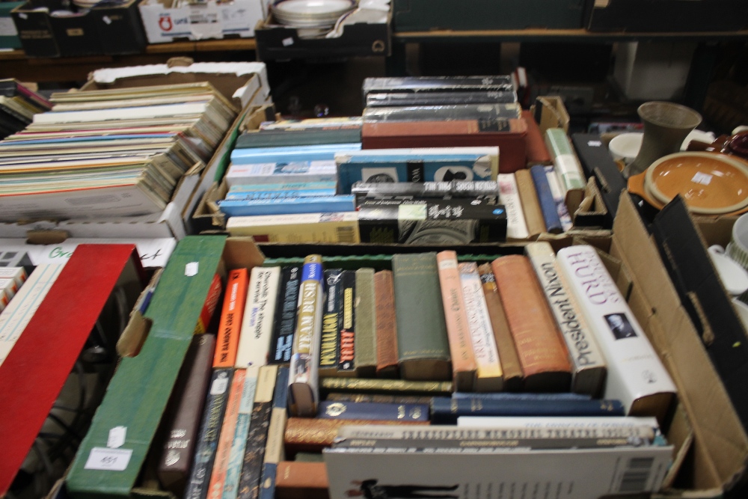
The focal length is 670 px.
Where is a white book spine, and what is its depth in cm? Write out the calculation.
Pixel: (615, 331)
Edge pixels: (571, 247), (658, 413)
Apparent size = sqrt((658 - 571)^2 + (413 - 247)^2) = 187 px
Real size: about 22.0 cm
Depth = focal length * real size / apparent size = 670 * 22.0 / 187 = 78.8 cm
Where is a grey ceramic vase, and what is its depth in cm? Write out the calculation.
Pixel: (662, 132)
Edge pixels: (627, 176), (683, 105)
Apparent size = sqrt((683 - 627)^2 + (176 - 105)^2) = 90 px
Real size: about 13.4 cm
Depth = focal length * real size / apparent size = 670 * 13.4 / 90 = 99.8 cm
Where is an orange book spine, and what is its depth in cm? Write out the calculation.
Pixel: (457, 322)
Edge pixels: (445, 250), (467, 390)
Apparent size = sqrt((467 - 445)^2 + (390 - 250)^2) = 142 px
Real size: about 17.5 cm
Depth = focal length * real size / apparent size = 670 * 17.5 / 142 = 82.6 cm
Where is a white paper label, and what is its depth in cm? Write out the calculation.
Pixel: (108, 459)
Edge pixels: (86, 461), (131, 456)
Apparent size = sqrt((131 - 86)^2 + (461 - 456)^2) = 45 px
Real size: about 4.9 cm
Depth = focal length * real size / apparent size = 670 * 4.9 / 45 = 73.0 cm
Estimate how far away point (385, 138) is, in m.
1.132
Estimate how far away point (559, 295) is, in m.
0.859
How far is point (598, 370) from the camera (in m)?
0.774
